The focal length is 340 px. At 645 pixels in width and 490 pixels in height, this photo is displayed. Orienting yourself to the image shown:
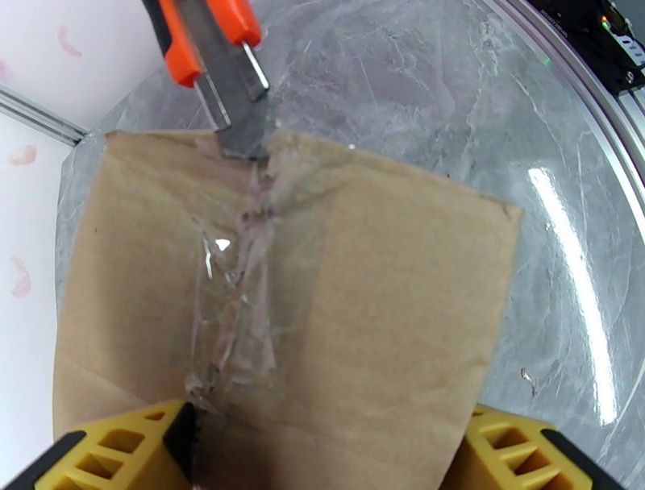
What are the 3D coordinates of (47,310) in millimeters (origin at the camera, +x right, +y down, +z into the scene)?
(-417, 91, 390)

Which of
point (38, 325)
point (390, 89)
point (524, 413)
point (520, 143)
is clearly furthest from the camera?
point (38, 325)

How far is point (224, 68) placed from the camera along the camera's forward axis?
3.15 inches

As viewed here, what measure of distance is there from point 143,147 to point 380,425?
0.102 metres

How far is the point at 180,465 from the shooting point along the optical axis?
0.232 feet

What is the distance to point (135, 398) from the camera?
8.6 centimetres

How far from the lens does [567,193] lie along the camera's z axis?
19.1 cm

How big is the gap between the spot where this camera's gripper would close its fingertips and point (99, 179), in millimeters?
107

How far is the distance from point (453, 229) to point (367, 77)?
0.255 meters

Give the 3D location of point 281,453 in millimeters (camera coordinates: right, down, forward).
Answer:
(-8, 46, 67)

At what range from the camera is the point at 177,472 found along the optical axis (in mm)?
68

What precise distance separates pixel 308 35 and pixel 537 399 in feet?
1.292

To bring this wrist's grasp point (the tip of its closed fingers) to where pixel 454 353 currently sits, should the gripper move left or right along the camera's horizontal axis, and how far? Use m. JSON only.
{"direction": "right", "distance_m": 0.026}

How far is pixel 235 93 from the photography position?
0.081 metres

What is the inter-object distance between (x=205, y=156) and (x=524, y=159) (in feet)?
0.739

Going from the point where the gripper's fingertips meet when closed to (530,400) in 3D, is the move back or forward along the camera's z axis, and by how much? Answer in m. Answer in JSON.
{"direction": "forward", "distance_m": 0.086}

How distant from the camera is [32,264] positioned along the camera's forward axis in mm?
389

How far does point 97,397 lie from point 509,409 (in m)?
0.235

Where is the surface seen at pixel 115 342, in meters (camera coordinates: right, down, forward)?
(-0.062, 0.028, 0.089)

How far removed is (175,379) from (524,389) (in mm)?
213

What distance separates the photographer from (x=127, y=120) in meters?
0.414

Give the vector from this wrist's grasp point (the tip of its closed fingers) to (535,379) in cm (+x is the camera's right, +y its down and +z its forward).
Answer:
(14.8, 3.8, 8.8)

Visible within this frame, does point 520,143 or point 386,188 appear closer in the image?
point 386,188

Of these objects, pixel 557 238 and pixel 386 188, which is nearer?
pixel 386 188

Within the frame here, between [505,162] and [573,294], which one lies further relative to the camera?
[505,162]

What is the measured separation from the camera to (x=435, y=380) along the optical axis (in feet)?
0.202

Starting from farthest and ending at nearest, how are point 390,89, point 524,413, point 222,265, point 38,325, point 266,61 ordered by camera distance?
point 38,325 > point 266,61 > point 390,89 > point 524,413 > point 222,265
